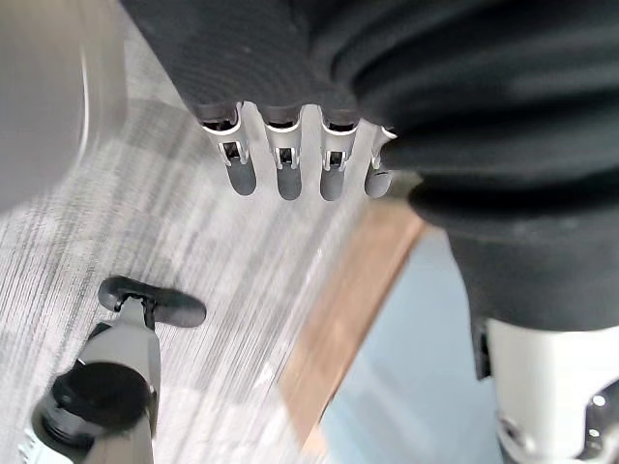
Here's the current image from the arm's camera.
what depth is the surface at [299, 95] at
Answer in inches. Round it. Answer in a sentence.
The estimated depth of the surface at [299, 95] from the camera is 3 in.
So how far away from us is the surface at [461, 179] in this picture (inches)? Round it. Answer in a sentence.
The estimated depth of the surface at [461, 179] from the camera is 2 in.
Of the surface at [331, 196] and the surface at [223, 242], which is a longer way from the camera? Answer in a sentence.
Of the surface at [331, 196] and the surface at [223, 242], the one farther from the camera is the surface at [223, 242].
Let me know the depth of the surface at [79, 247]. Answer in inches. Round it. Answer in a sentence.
The photo places the surface at [79, 247] at a depth of 21 in.
